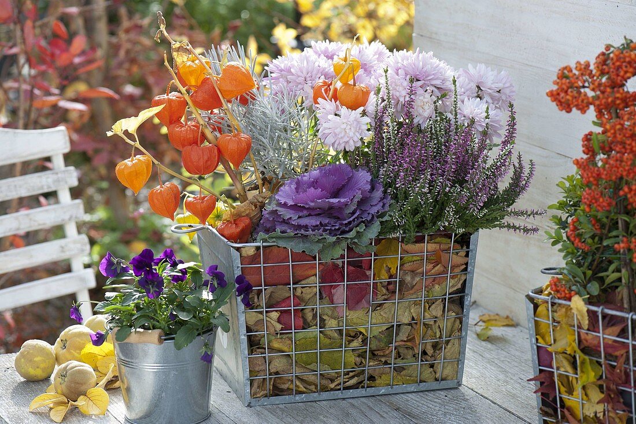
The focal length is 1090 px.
The estimated length of the red fallen leaf seen at (278, 270) is eleven centimetres.
The physical width of the orange physalis lantern seen at (134, 172) comes out to five centimetres.
The physical length of the ornamental cabbage seen at (325, 212) comes to roughly eighteen centimetres.
The maximum extent of the pink chrysanthemum flower seen at (485, 84) is roughly nine centimetres.
Measured end to end, the wire mesh basket planter seen at (336, 335) is approximately thirty-five centimetres.
